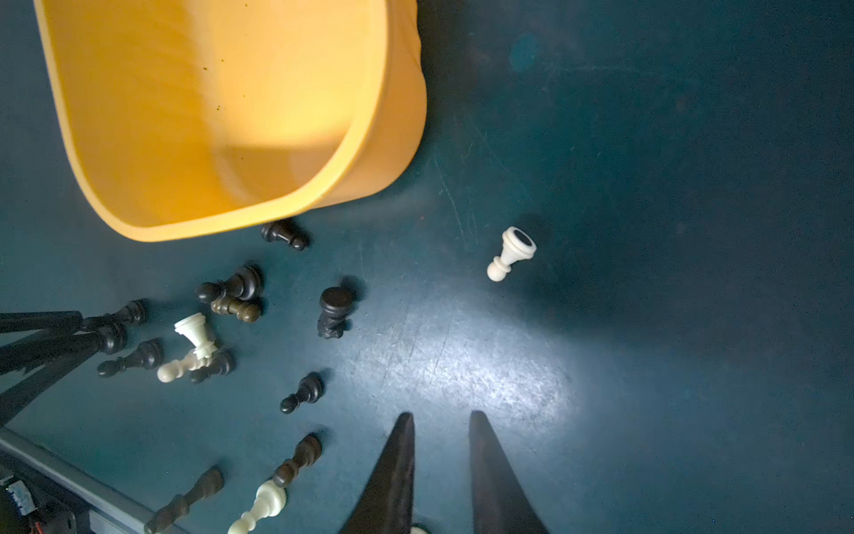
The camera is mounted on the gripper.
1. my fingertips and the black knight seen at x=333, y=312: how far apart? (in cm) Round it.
The black knight seen at x=333, y=312 sits 9 centimetres from the gripper's fingertips.
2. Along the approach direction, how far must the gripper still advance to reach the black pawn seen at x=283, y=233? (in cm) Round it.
The forward distance from the fingertips along the gripper's axis to the black pawn seen at x=283, y=233 is 10 centimetres.
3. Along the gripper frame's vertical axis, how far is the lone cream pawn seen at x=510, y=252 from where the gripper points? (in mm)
For the arm to point straight at the lone cream pawn seen at x=510, y=252, its up/down shift in the gripper frame is 31 millimetres up.
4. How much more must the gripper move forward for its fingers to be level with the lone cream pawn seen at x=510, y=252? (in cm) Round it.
The approach depth from the fingertips to the lone cream pawn seen at x=510, y=252 is about 6 centimetres.
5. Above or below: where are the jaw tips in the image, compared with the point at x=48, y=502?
The jaw tips appear above the point at x=48, y=502 in the image.
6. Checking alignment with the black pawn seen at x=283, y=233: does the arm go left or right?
Horizontally, the black pawn seen at x=283, y=233 is offset from the gripper to the left.
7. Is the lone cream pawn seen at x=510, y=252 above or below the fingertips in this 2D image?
In the 2D image, the lone cream pawn seen at x=510, y=252 is above the fingertips.
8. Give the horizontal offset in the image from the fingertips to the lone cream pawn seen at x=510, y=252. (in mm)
In the left-right direction, the lone cream pawn seen at x=510, y=252 is displaced from the claw by 35 millimetres right.
